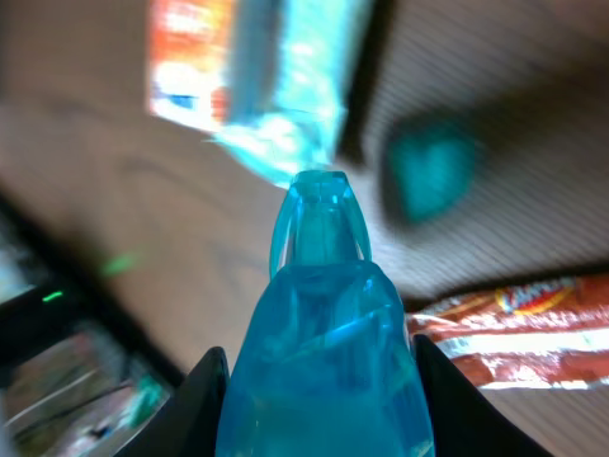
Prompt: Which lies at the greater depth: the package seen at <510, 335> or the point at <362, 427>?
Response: package seen at <510, 335>

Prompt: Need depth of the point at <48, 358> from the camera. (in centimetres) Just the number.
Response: 40.7

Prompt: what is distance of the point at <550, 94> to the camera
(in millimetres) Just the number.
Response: 155

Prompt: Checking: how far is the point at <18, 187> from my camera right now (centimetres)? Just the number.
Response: 44.6

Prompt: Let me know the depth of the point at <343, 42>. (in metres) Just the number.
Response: 0.162

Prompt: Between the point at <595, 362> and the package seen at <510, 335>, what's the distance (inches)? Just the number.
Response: 1.2

